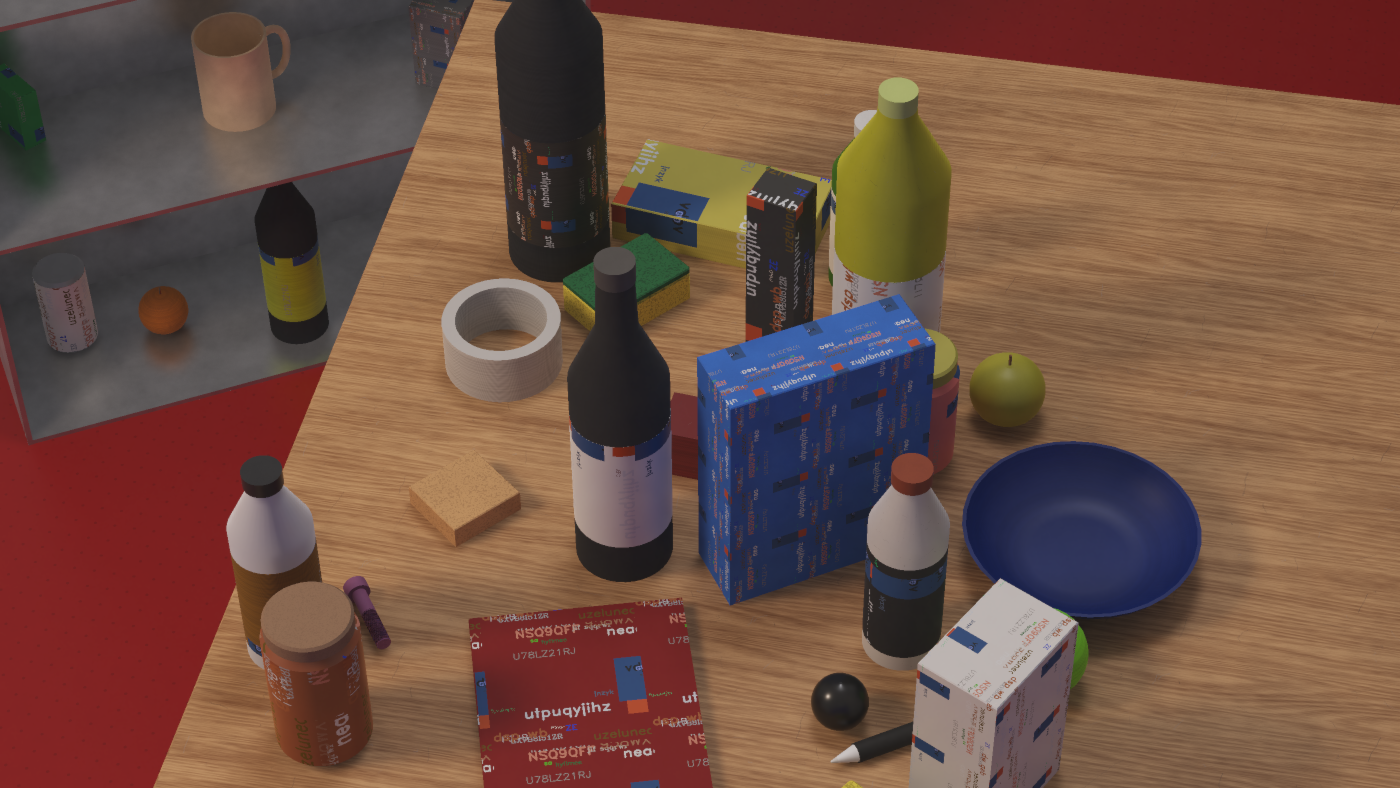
The range from the camera to the bolt seen at [367, 609] is 7.3ft.
The distance from the camera to the box seen at [806, 442] is 7.0ft.
The range from the camera to pixel [905, 83] is 7.2ft.
Along the camera's viewing axis, the jar seen at [316, 674] is 6.7ft out.
